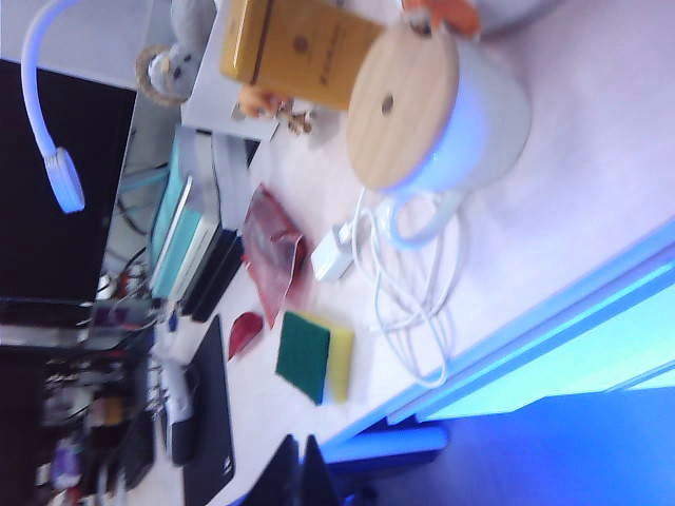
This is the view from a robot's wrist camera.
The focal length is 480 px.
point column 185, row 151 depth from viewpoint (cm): 75.9
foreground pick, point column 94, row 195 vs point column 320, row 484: point column 320, row 484
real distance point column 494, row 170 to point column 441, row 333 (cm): 12.2
